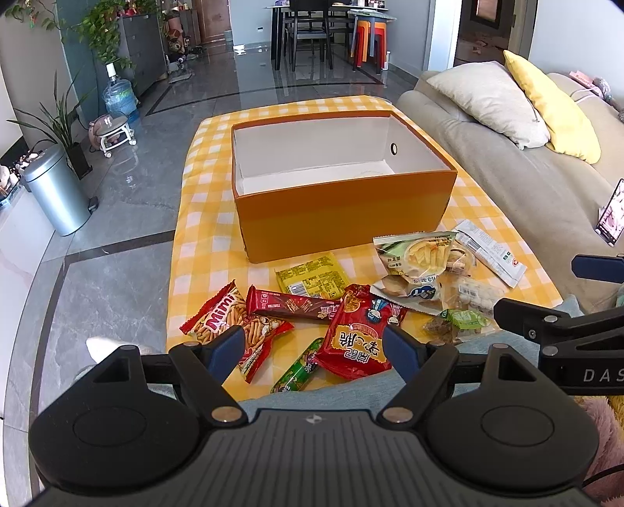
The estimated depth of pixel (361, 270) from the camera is 384mm.
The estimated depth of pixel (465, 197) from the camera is 492mm.
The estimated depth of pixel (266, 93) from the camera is 2055mm.
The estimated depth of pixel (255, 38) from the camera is 3559mm.
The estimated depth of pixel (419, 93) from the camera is 940mm.
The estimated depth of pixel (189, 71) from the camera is 2899mm.
